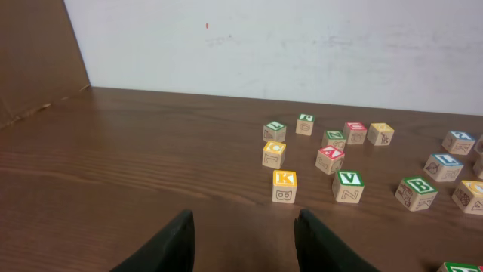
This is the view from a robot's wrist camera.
Q: Should the jaws be shifted right to match up with the red-faced cube at x=329, y=161? Answer yes or no.
A: yes
Q: how far forward along the gripper's axis is the block at x=416, y=193 relative to the finger tips
Use m. Reply in plain English.
A: It's 0.168m.
Q: Does the wooden cube at x=284, y=188 lie closer than 0.44m to the tips of the claw? Answer yes or no.
A: yes
Q: how far do I still have to push forward to be even with the red-faced cube at x=329, y=161
Use m. Reply in plain English.
A: Around 0.238m forward.
Q: Relative to my fingertips, how far to the side is the block at x=416, y=193? Use m. Reply in plain English.
A: It comes to 0.215m to the right.
